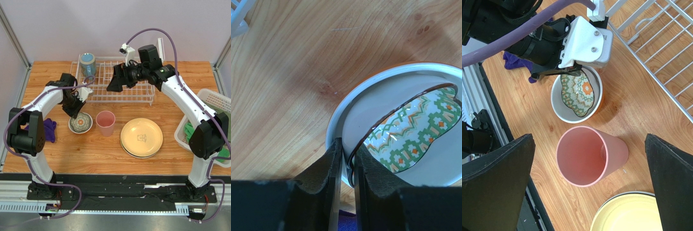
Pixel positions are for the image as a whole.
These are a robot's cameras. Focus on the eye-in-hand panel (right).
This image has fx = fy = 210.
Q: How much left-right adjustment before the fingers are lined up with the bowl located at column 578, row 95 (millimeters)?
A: 26mm left, more or less.
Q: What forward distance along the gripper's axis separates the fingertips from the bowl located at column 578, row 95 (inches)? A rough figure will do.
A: 9in forward.
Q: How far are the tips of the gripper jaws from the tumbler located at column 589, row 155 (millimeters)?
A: roughly 236mm
